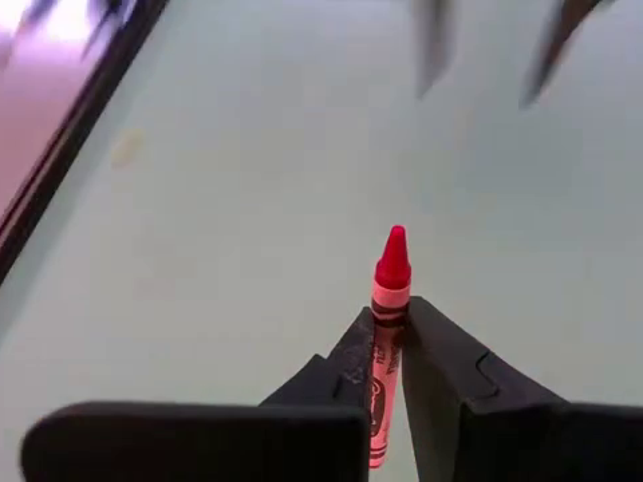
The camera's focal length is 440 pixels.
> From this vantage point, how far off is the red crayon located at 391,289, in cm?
9.3 cm
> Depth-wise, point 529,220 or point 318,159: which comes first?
Point 529,220
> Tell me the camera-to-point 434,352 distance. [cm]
7.4 cm
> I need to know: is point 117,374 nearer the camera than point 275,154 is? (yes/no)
Yes
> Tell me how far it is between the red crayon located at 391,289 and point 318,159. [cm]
24.6 cm
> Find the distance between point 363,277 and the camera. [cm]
27.5 cm
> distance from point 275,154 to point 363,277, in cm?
12.8 cm
